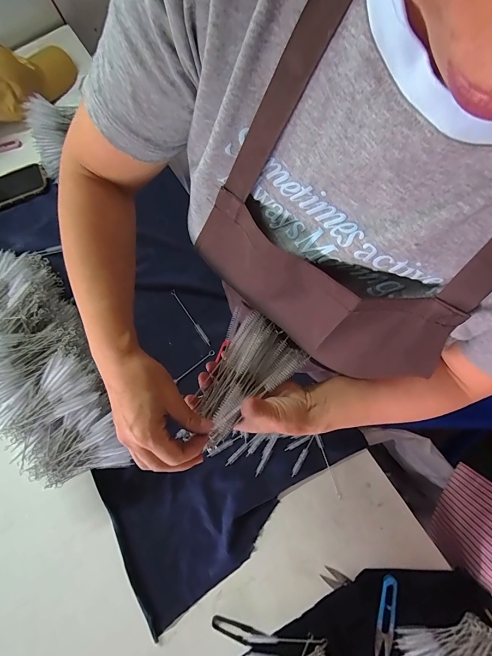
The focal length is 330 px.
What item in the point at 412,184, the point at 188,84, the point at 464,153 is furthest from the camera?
the point at 188,84

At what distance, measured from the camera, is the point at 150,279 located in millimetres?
692

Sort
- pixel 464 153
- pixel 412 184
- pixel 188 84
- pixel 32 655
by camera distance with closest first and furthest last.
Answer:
1. pixel 464 153
2. pixel 412 184
3. pixel 188 84
4. pixel 32 655

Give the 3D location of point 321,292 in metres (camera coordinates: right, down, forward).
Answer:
(0.055, -0.026, 0.240)

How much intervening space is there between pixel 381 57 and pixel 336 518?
646mm

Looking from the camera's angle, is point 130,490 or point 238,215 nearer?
point 238,215

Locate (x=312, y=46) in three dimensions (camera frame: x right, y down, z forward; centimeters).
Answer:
(3.4, -14.4, 16.9)

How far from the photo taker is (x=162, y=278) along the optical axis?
69.3 cm

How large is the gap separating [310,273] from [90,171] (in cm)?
21.8

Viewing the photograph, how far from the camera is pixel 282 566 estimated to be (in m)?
0.570

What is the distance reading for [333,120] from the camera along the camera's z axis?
0.183 metres

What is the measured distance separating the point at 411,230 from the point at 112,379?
253mm

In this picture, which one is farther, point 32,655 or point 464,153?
point 32,655

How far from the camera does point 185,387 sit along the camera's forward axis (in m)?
0.653

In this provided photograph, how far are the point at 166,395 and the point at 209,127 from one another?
8.64 inches

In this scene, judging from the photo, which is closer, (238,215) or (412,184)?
(412,184)

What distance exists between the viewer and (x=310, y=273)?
0.232 metres

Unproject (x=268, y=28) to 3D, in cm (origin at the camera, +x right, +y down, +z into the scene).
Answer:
(1.2, -15.8, 17.4)

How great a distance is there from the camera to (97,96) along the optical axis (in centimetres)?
24.6

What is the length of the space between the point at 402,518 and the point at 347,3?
69.1 cm

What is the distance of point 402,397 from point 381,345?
129 mm

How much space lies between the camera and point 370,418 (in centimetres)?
37.2

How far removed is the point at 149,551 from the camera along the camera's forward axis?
58.0cm
